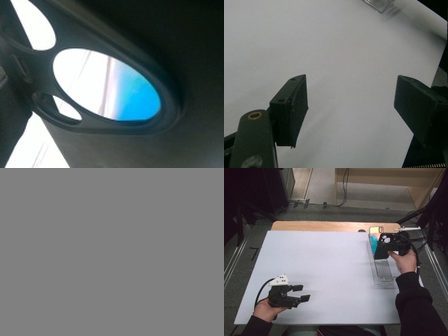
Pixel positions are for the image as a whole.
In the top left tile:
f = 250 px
Hey, which is nearer the camera, pixel (x=86, y=60) or the case at (x=180, y=81)?
1: pixel (x=86, y=60)
2: the case at (x=180, y=81)
2

Checking: how far is pixel (x=176, y=16) from my camera right now?
1: 4.9 cm
2: 2.7 cm
1

Report the depth value at pixel (x=96, y=121).
1: 8.9 cm
2: 4.9 cm
1

Looking at this photo, what's the depth of pixel (x=160, y=150)?
1: 4.7 cm
2: 9.3 cm
3: 1.2 cm
4: 2.4 cm
2

Judging from the image, how far is pixel (x=176, y=16) from the case at (x=180, y=81)?
1.9 cm.

Let me know whether pixel (x=217, y=108) is farther from the camera than 11 cm.
1: Yes
2: No
2

I need to know if pixel (x=214, y=106) is closer than 20 cm to the camera.
1: No
2: Yes
2

